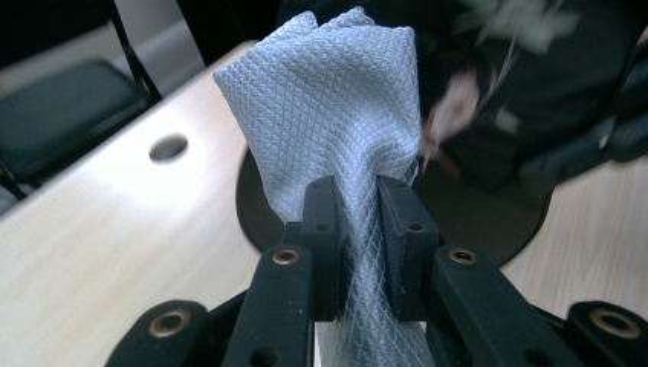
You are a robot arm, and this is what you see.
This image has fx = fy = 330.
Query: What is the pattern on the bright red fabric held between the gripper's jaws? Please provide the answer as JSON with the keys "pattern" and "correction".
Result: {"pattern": "diamond-like quilted texture", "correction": "The fabric held between the jaws is pale blue, not bright red."}
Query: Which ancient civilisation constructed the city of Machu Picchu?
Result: The Inca civilisation
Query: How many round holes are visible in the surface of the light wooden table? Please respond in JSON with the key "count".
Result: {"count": 1}
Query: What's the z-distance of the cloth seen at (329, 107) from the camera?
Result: 11.3 cm
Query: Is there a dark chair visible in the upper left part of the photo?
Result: Yes, a dark chair is visible in the upper left part of the photo.
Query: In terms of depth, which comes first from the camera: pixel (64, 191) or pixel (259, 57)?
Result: Pixel (259, 57)
